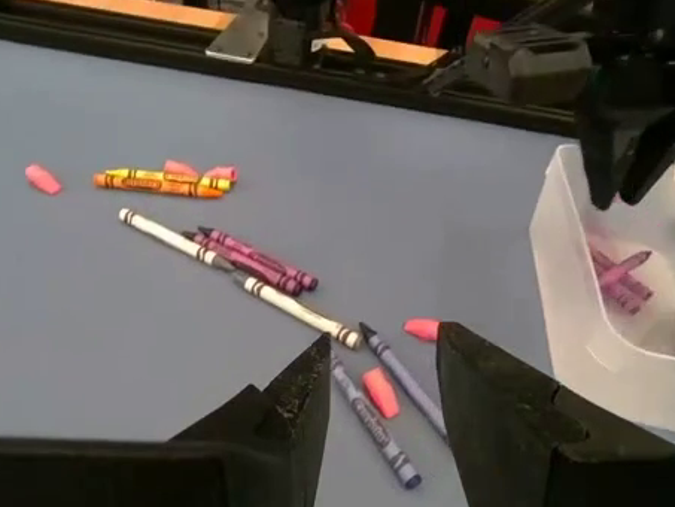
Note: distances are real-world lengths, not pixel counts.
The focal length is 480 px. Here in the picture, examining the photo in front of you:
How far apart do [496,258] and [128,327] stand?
0.250m

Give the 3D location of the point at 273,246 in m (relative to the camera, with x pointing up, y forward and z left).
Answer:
(0.004, 0.329, 0.044)

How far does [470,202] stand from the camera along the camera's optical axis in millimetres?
396

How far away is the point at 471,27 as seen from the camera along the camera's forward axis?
73.0cm

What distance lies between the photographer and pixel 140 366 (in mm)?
252

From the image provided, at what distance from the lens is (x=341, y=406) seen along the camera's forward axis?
9.97 inches

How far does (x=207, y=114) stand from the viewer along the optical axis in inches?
17.23

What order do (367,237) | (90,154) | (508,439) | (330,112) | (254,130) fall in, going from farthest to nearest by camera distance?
(330,112) → (254,130) → (90,154) → (367,237) → (508,439)

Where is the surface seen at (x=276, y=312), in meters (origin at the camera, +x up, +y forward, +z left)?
(-0.036, 0.290, 0.037)

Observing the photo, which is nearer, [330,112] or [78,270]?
[78,270]

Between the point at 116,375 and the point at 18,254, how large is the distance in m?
0.115

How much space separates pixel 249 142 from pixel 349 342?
0.217 m

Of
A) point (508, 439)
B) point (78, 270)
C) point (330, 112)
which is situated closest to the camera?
point (508, 439)

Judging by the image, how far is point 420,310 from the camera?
0.307m

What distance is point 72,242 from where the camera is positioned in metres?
0.307

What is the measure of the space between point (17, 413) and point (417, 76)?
439mm

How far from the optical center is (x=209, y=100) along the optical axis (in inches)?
17.91

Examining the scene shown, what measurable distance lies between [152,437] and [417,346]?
15.2 cm

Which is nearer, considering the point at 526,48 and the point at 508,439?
the point at 508,439

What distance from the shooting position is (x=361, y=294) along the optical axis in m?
0.310

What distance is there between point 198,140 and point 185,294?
16.8cm

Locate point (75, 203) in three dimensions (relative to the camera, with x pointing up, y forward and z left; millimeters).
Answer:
(35, 333, 183)
